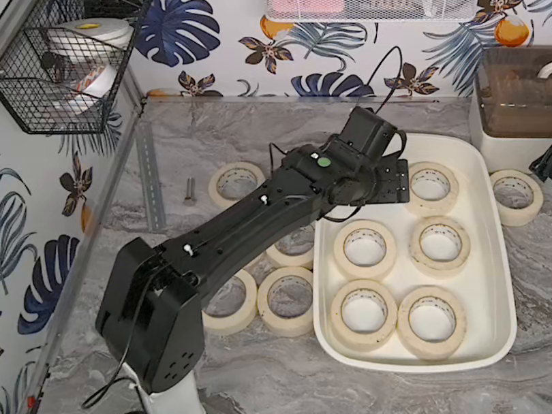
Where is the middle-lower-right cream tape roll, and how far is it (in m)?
(439, 246), 0.975 m
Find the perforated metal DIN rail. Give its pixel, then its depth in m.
(145, 135), 1.177 m
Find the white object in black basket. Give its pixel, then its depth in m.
(82, 69), 0.846 m
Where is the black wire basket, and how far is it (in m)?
(56, 53), 0.825 m
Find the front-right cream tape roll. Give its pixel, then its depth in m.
(421, 348), 0.833 m
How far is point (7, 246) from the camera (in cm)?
81.5
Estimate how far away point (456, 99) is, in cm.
126.6
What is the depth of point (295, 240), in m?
0.996
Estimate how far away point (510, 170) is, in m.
1.052
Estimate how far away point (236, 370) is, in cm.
84.3
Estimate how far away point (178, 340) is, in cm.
46.2
